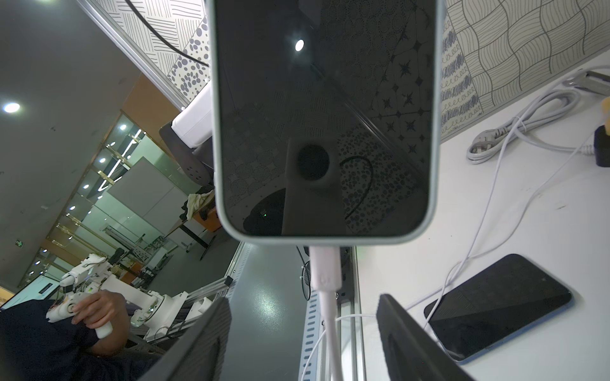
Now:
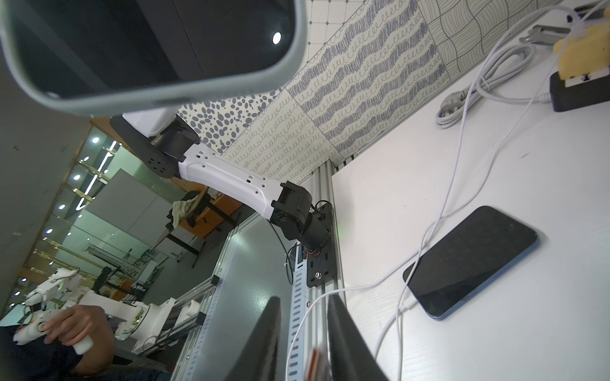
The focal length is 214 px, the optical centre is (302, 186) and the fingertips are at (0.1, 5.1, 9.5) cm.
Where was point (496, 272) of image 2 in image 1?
[525, 325]
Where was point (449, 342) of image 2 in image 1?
out of view
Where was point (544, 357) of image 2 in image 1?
out of view
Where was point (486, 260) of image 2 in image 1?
[513, 310]
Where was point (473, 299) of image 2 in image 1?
[497, 350]
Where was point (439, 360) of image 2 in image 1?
out of view
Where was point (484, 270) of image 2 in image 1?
[512, 320]
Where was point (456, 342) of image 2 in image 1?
out of view
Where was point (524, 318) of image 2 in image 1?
[553, 379]
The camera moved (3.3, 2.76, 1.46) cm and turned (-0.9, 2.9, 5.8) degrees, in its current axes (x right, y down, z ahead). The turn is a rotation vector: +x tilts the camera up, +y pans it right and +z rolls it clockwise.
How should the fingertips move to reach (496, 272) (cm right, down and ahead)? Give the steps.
Same point in image 1: (525, 325)
Lens distortion: small, but non-square pixels can throw off triangulation
Depth by eye ≈ 24.0 cm
Right of the camera ≈ 21.9 cm
Down from the camera ≈ 9.1 cm
From the fingertips = (right, down, depth) - fingertips = (21.9, 9.1, 24.0) - (0.1, 5.1, 9.5) = (21.8, 4.0, 14.5) cm
Would the fingertips close on that exact spot? no
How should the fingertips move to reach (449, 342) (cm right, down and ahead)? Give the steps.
Same point in image 1: out of view, so can't triangulate
Depth by eye ≈ 23.8 cm
Right of the camera ≈ 16.4 cm
Down from the camera ≈ 16.3 cm
From the fingertips = (right, down, depth) - fingertips = (16.4, 16.3, 23.8) - (0.1, 5.1, 9.5) = (16.3, 11.2, 14.3) cm
Would the fingertips close on that exact spot? no
